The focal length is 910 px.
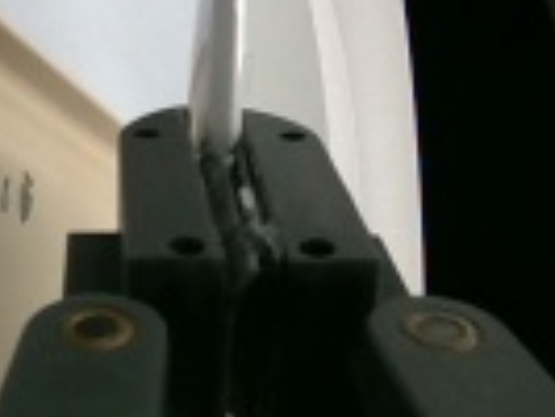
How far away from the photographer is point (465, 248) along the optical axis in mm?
1067

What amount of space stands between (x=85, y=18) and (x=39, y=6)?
54mm

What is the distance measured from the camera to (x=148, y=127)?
0.133 metres

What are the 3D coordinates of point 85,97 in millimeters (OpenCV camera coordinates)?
(-74, -42, 341)

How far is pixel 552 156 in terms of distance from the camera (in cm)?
104.9

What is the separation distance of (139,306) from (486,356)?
0.028 metres

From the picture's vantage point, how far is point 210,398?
0.089m

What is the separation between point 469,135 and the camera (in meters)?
1.069

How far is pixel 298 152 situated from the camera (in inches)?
4.81

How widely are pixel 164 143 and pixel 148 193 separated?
0.089 feet

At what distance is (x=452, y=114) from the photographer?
107.3cm

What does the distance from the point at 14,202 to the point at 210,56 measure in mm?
169

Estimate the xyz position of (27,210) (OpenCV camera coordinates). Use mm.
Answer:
(-83, 1, 293)

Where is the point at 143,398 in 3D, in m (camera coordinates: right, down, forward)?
(-0.010, 0.014, 0.066)

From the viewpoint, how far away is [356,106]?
0.262 m

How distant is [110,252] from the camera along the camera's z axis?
96 millimetres

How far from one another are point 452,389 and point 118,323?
2.6 cm
